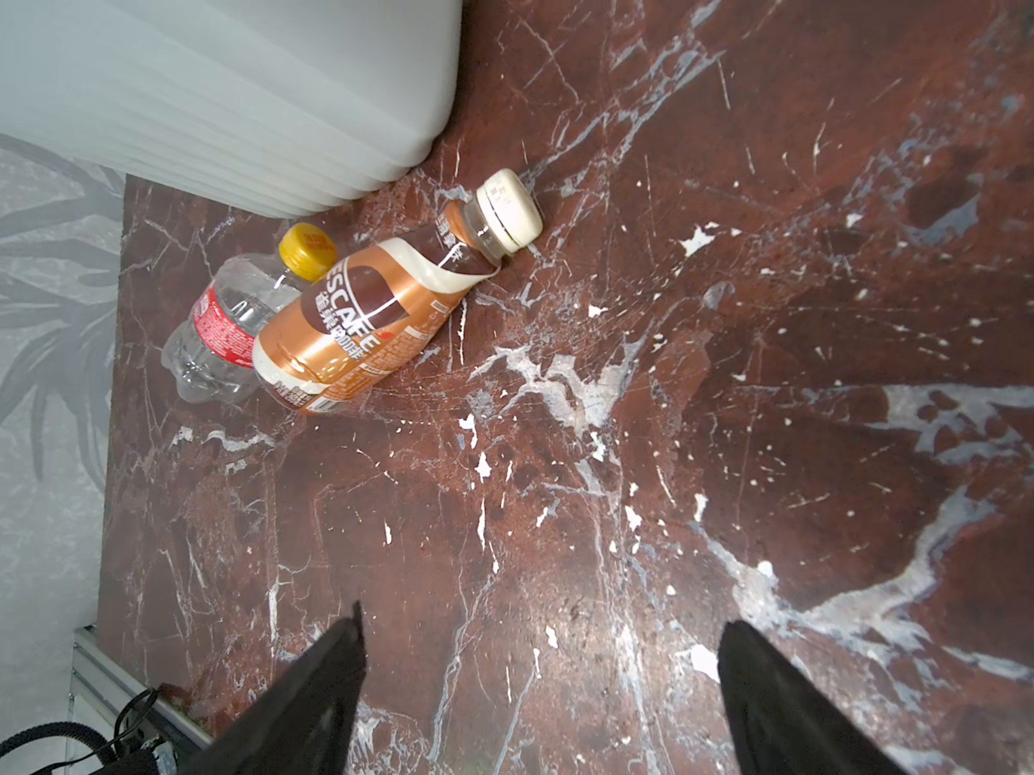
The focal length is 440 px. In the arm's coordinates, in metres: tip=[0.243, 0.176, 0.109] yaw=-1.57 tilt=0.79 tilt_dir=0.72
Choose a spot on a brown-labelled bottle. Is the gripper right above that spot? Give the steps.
Brown-labelled bottle: at (368, 316)
Going straight down, the gripper lands at: (667, 545)
Gap right in the picture ≈ -0.123 m
Gap up in the picture ≈ 0.094 m
Picture right, in the arm's axes = (cos(yaw), sin(yaw)) = (cos(-1.57), sin(-1.57)) = (0.001, -1.000)
Picture up, in the arm's axes = (-sin(yaw), cos(yaw)) = (1.000, 0.001)
Move = gap right · picture right + gap up · picture up = -0.123 · (0.001, -1.000) + 0.094 · (1.000, 0.001) = (0.094, 0.123) m
Target = tip + move = (0.243, 0.176) + (0.094, 0.123) = (0.337, 0.299) m
Distance to move = √(0.094² + 0.123²) = 0.155 m
Lined up (within 0.02 m)? 0.155 ≥ 0.02, so no
